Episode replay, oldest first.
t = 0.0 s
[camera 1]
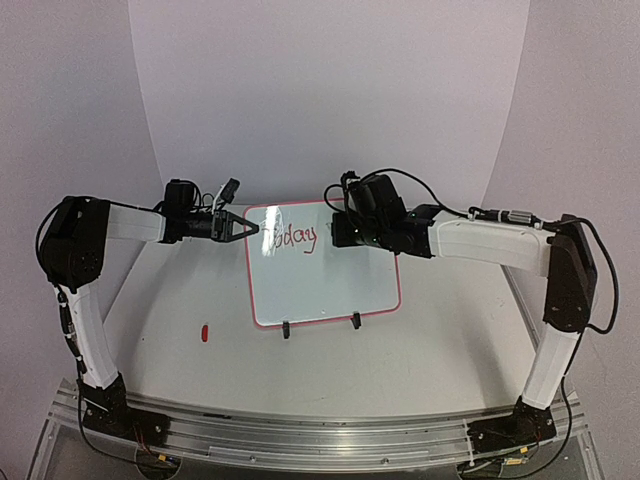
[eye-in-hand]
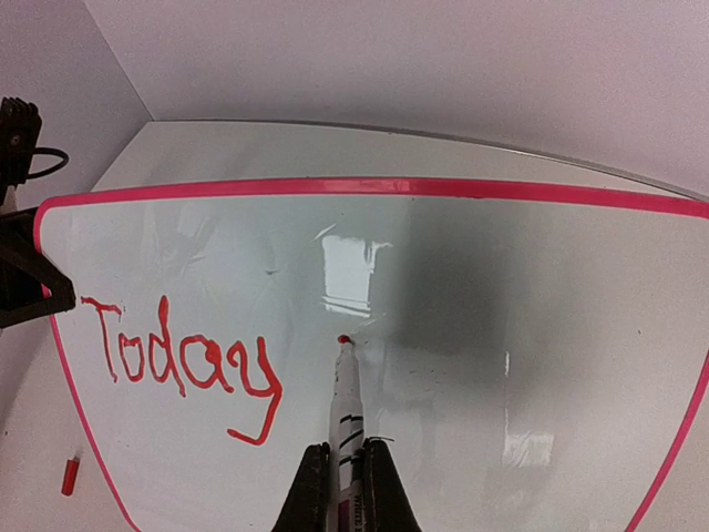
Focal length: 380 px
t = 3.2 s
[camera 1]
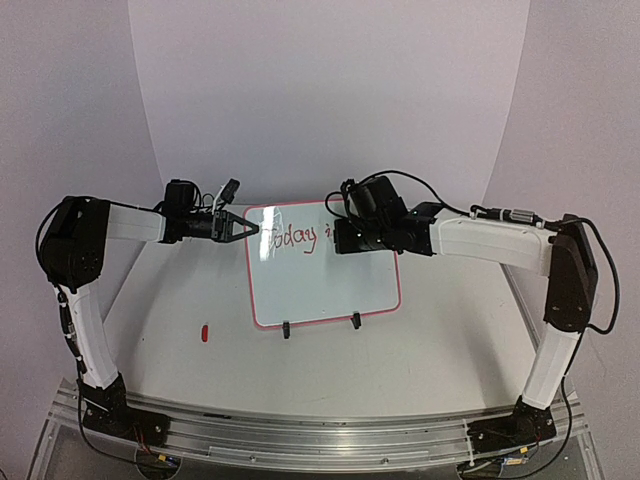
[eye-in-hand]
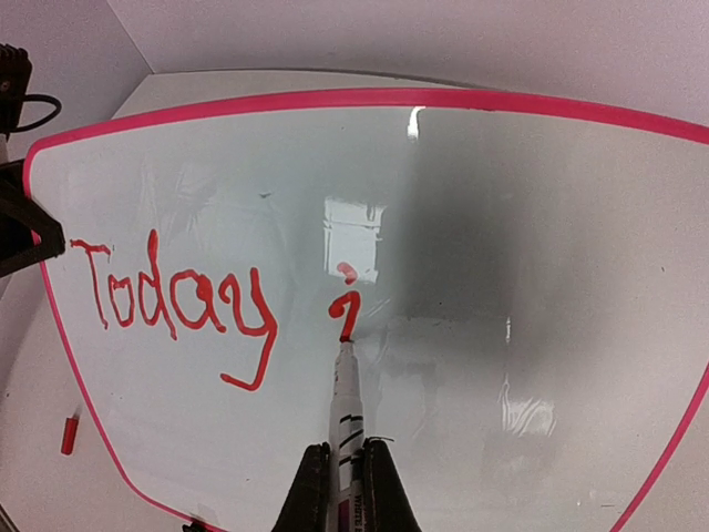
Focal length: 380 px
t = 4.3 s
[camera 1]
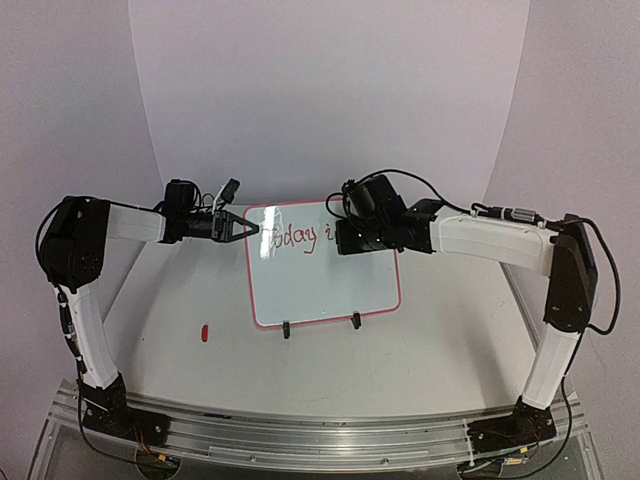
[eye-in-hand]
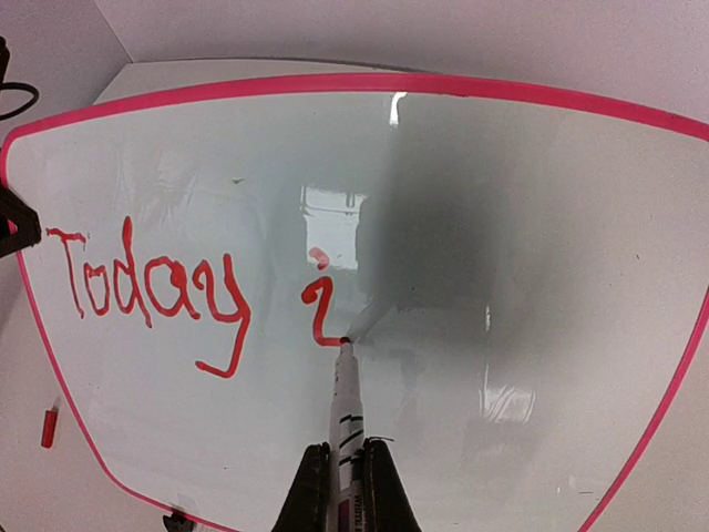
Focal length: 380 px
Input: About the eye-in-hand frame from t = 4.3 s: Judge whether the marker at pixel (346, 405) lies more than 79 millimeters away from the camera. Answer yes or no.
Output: Yes.
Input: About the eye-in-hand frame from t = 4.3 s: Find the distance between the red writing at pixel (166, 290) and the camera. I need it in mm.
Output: Close to 154 millimeters.
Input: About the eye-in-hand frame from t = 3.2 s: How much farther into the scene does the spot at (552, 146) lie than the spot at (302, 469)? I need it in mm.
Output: Approximately 24 millimeters.
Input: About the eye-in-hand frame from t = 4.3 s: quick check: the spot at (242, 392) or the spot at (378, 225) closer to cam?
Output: Closer: the spot at (378, 225)
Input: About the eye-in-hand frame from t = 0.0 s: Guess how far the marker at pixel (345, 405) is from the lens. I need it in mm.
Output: 108 millimeters.
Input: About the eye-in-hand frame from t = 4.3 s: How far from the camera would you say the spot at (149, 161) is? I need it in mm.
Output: It's 133 millimeters away.
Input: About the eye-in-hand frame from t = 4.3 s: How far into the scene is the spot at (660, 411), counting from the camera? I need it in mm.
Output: Close to 126 millimeters.
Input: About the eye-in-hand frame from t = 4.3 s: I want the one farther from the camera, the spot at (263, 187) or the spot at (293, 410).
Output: My answer is the spot at (293, 410).
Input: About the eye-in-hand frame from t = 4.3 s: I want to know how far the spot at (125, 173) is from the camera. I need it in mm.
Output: Its depth is about 137 millimeters.
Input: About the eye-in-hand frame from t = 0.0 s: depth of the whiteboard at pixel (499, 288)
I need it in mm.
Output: About 126 millimeters from the camera.
